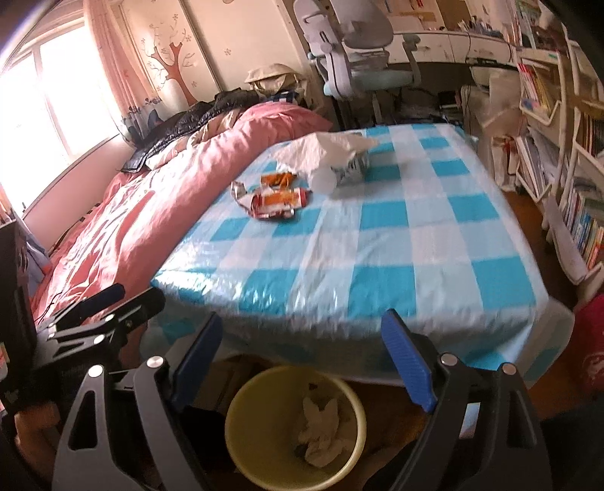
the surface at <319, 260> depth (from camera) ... 23.6 cm
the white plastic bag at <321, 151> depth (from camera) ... 30.0 cm
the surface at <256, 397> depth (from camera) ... 34.0 cm
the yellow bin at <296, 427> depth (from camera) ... 43.1 cm
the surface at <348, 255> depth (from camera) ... 22.9 cm
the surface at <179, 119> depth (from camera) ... 114.2 cm
